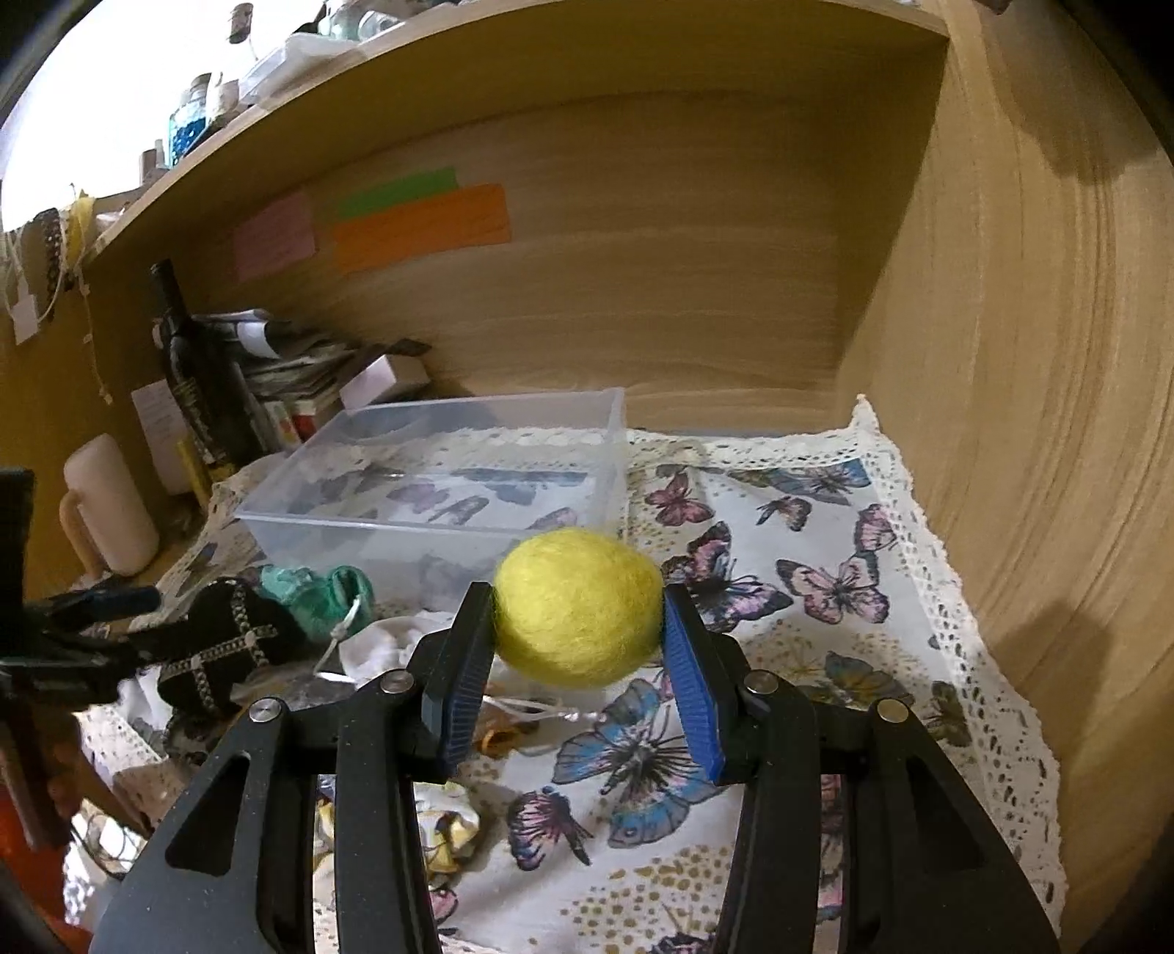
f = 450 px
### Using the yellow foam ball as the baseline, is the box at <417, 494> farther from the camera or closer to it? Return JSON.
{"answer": "farther"}

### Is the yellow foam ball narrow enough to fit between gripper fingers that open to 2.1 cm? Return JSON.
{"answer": false}

